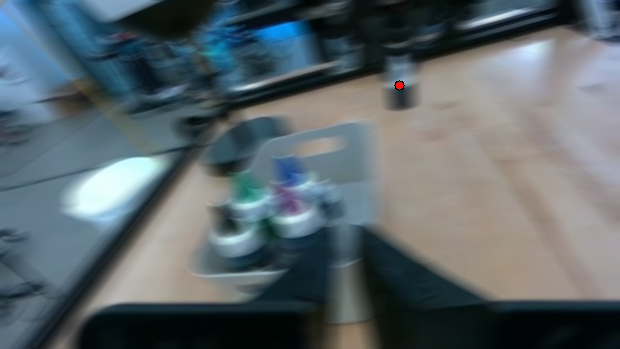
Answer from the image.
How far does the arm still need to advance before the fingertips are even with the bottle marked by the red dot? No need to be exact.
Something like 0.19 metres.
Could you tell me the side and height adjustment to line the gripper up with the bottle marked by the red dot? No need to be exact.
Move 0.07 metres to the right and 0.04 metres up to align with the bottle marked by the red dot.
